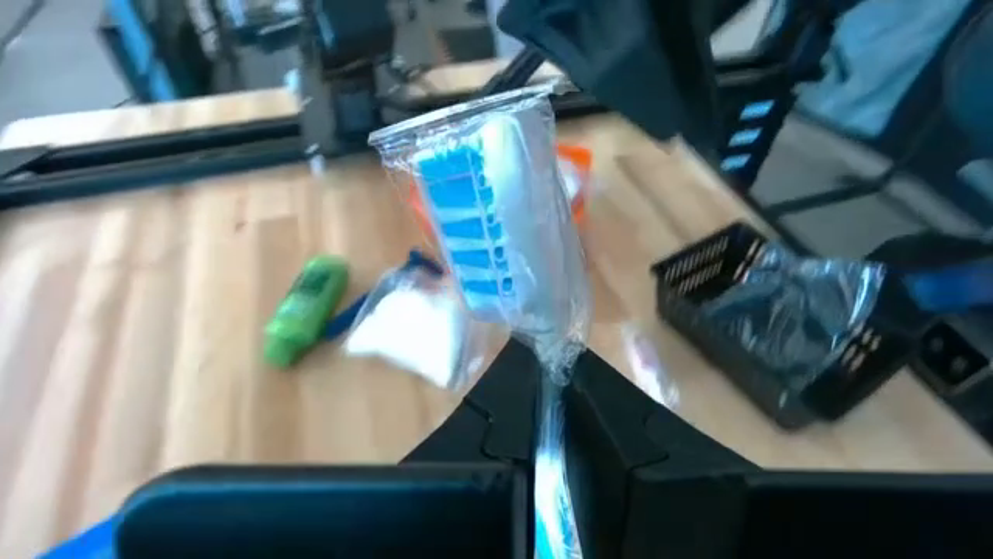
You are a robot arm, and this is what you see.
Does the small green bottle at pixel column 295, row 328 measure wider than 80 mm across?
no
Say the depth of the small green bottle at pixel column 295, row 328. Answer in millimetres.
375 mm
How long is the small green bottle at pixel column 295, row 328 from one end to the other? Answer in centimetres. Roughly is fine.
10 cm
